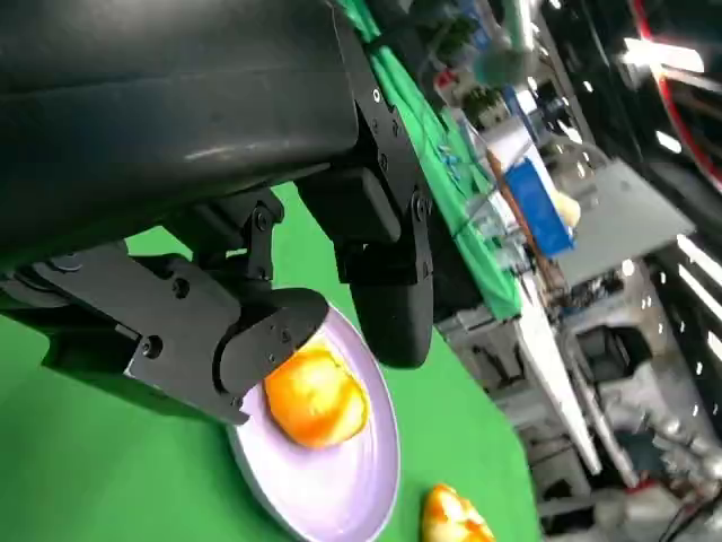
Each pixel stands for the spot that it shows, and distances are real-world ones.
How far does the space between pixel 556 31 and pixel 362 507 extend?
5.851 metres

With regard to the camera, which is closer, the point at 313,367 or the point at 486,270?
the point at 313,367

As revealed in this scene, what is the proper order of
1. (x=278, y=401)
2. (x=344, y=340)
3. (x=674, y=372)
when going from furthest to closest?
(x=674, y=372)
(x=344, y=340)
(x=278, y=401)

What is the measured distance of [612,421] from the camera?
2.498m

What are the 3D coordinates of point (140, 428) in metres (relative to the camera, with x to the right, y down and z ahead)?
(-0.116, 0.080, 0.226)

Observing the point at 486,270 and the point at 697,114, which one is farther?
the point at 697,114

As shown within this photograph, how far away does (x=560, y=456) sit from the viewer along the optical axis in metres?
2.926

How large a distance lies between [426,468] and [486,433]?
25.2 centimetres

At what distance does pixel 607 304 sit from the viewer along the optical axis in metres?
4.669

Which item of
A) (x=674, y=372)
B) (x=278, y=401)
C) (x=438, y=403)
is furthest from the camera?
(x=674, y=372)

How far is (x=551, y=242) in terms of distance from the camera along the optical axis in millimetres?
1027

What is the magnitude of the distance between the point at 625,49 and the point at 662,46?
35.0cm

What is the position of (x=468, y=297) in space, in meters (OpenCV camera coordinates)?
(0.235, 0.058, 1.032)

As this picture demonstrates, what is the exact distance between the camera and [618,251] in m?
1.304

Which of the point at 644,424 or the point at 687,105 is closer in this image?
the point at 644,424

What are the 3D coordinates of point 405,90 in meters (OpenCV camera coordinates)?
(0.079, -0.373, 0.907)

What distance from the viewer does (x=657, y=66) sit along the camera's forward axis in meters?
4.760

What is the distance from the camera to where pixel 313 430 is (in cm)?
30.2

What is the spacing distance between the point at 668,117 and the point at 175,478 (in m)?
6.093

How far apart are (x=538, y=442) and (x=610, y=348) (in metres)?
0.836

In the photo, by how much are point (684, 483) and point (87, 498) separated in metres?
2.766

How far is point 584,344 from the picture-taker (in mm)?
3227

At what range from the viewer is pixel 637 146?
16.530 ft
